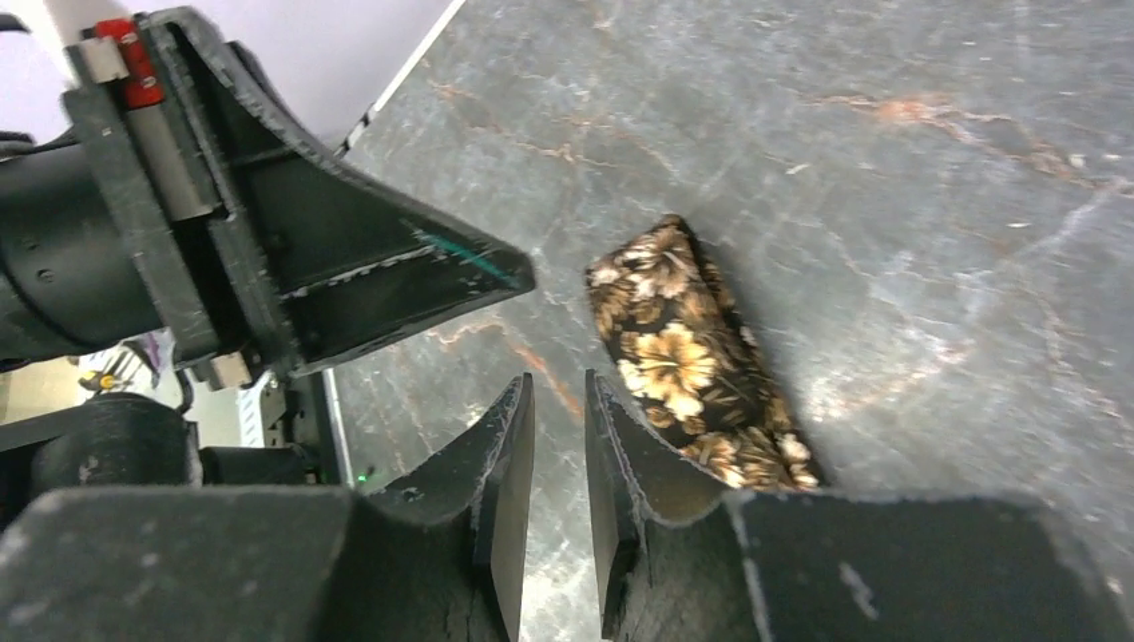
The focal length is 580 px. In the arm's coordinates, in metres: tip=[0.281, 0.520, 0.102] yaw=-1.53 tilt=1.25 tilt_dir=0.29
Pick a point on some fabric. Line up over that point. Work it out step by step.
Fabric: pixel (678, 340)
Spot straight below the gripper: (658, 410)
Gap right in the image: about 0.011 m
Gap up in the image: about 0.022 m
Image right, in the arm's axes = (cos(yaw), sin(yaw)) = (cos(-1.53), sin(-1.53)) = (0.041, -0.999)
Image up, in the arm's axes = (-sin(yaw), cos(yaw)) = (0.999, 0.041)
Move = gap right * image right + gap up * image up = 0.011 * (0.041, -0.999) + 0.022 * (0.999, 0.041) = (0.022, -0.010) m
Goal = tip + move = (0.281, 0.520) + (0.022, -0.010) = (0.303, 0.510) m
Distance to move = sqrt(0.022^2 + (-0.010)^2) = 0.024 m
Lined up to begin with (within 0.02 m)? 0.024 >= 0.02, so no
